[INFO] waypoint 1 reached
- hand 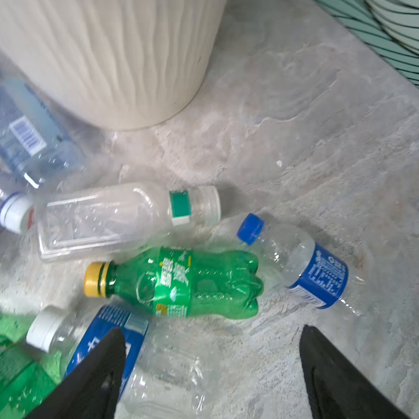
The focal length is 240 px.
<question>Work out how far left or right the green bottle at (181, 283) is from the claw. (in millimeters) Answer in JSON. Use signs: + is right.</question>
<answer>{"right_mm": -23}</answer>
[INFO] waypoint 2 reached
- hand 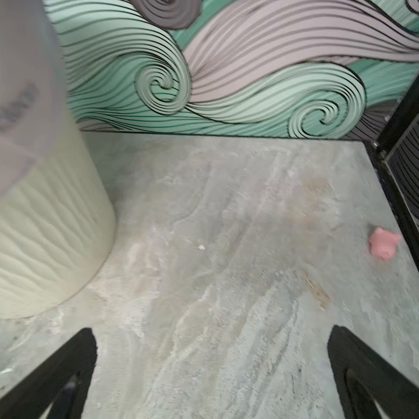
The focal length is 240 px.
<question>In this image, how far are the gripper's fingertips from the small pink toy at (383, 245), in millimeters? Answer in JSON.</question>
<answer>{"estimate_mm": 346}</answer>
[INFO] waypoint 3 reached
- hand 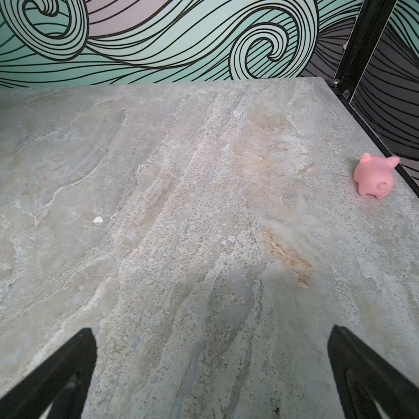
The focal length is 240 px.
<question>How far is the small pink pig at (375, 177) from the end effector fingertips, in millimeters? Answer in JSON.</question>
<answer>{"estimate_mm": 216}</answer>
